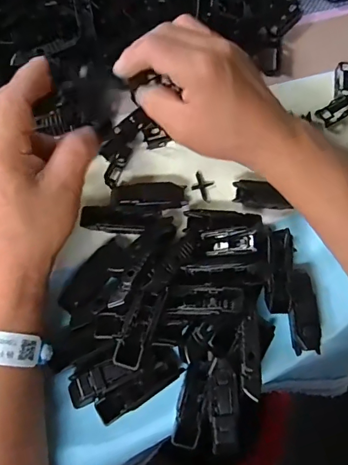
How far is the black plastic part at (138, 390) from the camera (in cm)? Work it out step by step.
Opposite edges: (100, 417), (177, 362)
Real size ≈ 7.1 cm
Size in the image = √((177 - 100)² + (417 - 362)²) = 95 px
Focal length ≈ 430 px
Depth = focal length × real size / size in the image = 430 × 7.1 / 95 = 32.1 cm
